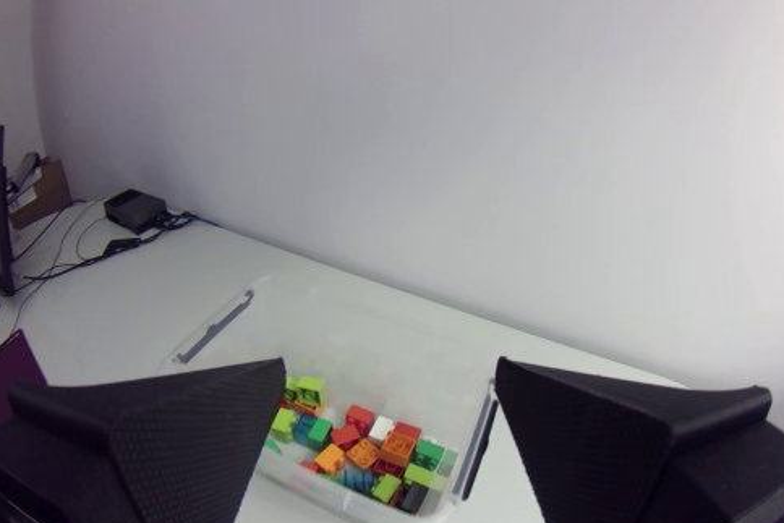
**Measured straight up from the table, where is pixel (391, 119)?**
0.306m.

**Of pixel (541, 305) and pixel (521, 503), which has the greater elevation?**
Pixel (541, 305).

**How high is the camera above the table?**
0.422m.

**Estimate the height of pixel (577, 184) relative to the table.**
0.271m.

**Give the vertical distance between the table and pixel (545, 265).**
0.129m.

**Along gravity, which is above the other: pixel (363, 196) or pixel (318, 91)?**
Pixel (318, 91).

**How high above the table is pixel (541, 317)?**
0.027m.

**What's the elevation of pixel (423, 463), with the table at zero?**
0.027m.

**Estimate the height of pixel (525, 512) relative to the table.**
0.000m.

